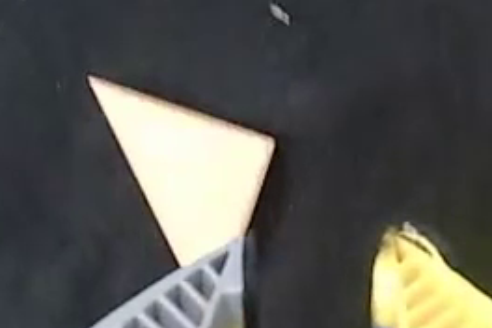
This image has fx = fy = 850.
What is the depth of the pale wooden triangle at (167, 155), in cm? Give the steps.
Physical span: about 2.0 cm
Edge pixels: (132, 173), (232, 123)
Span in the image = sqrt((232 - 132)^2 + (173 - 123)^2) = 112 px
Depth = focal length * physical span / span in the image = 850 * 2.0 / 112 = 15.2 cm
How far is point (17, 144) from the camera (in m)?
0.157
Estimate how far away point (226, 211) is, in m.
0.148
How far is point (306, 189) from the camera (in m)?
0.155
